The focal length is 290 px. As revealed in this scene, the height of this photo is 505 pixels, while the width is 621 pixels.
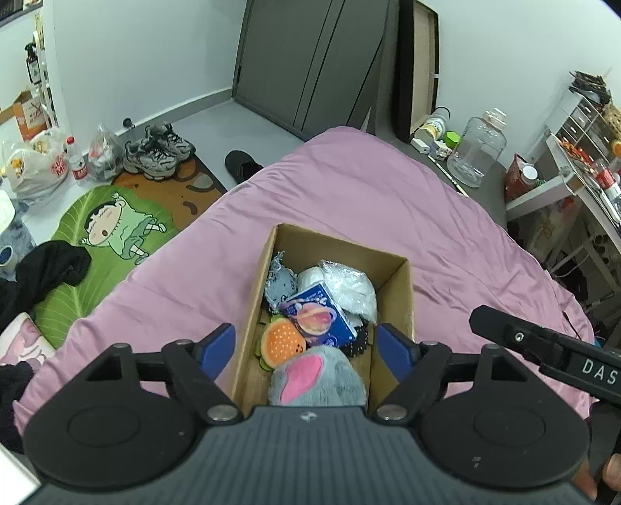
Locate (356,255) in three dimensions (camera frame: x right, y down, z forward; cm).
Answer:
(5.2, -0.3, 30.9)

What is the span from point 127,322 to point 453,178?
752 mm

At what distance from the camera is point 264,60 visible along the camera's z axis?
1152mm

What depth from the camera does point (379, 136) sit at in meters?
0.666

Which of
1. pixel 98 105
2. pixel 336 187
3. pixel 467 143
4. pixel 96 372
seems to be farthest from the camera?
pixel 98 105

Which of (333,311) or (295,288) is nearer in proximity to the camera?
(333,311)

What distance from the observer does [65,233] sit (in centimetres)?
74.1

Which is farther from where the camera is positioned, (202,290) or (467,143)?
(467,143)

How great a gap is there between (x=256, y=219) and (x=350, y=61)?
0.950 metres

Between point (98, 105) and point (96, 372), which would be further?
point (98, 105)

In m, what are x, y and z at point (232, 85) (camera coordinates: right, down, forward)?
(-0.412, -0.947, 1.340)

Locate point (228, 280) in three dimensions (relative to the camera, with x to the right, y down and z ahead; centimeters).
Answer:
(-9.4, 2.6, 33.7)

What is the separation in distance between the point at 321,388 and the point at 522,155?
105.0 centimetres

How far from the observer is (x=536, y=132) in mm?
687

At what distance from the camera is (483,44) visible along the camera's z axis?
2.027ft

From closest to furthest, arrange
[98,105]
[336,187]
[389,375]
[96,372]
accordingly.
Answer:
1. [96,372]
2. [389,375]
3. [336,187]
4. [98,105]

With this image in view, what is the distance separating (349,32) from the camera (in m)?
0.863

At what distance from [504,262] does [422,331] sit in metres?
0.273

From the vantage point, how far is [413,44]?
0.515 meters

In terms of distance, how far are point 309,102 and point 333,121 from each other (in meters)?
0.143

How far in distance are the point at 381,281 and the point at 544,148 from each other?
34.05 inches

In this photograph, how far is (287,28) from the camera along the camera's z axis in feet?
3.204

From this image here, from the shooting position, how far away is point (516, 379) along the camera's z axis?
0.068 m
